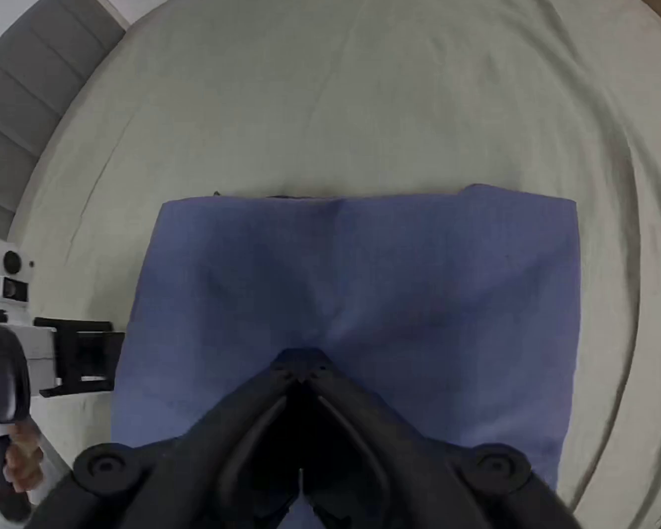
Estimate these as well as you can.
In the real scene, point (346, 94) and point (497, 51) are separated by 0.132 m, point to point.
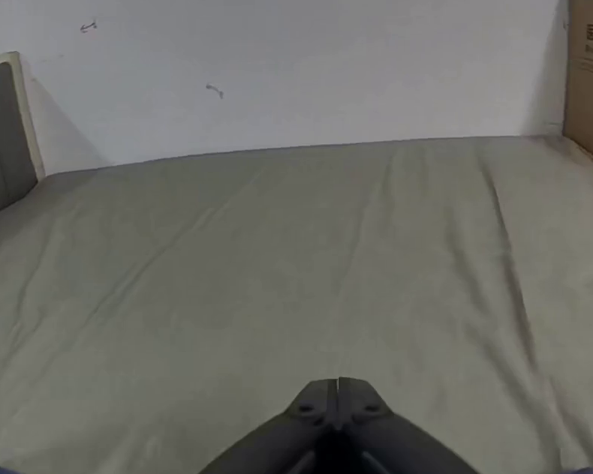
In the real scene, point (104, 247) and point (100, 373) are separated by 0.308 m, point to point.
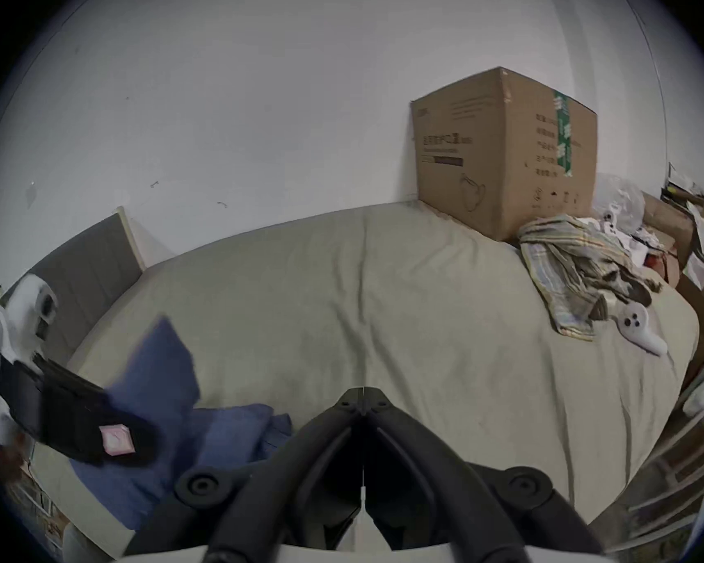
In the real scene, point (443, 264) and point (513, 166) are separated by 0.349 m, point to point.
